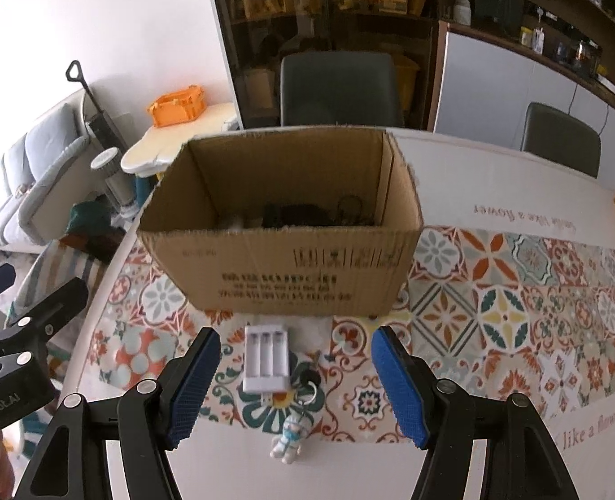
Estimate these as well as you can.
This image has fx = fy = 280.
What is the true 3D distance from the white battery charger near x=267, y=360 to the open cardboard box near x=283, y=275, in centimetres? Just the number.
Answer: 10.4
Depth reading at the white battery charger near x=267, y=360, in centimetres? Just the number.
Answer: 27.2
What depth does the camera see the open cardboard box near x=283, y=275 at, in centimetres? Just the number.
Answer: 23.2
